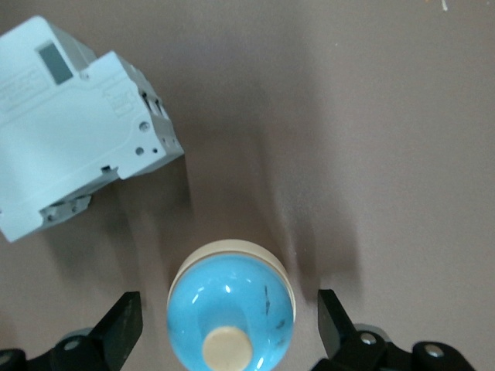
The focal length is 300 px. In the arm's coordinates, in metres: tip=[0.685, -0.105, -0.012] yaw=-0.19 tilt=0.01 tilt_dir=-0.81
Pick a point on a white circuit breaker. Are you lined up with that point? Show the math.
White circuit breaker: at (85, 123)
Spot straight below the gripper: (229, 295)
Error right in the picture ~ -0.050 m
Error up in the picture ~ 0.089 m
Picture right, in the arm's axes = (cos(yaw), sin(yaw)) = (cos(-0.19), sin(-0.19)) = (0.982, -0.189)
Picture up, in the arm's axes = (-sin(yaw), cos(yaw)) = (0.189, 0.982)
Move = error right * picture right + error up * picture up = -0.050 * (0.982, -0.189) + 0.089 * (0.189, 0.982) = (-0.032, 0.097) m
Goal = tip + move = (0.685, -0.105) + (-0.032, 0.097) = (0.653, -0.008) m
Distance to move = sqrt((-0.032)**2 + 0.097**2) = 0.102 m
Lined up (within 0.02 m)? 0.102 >= 0.02, so no
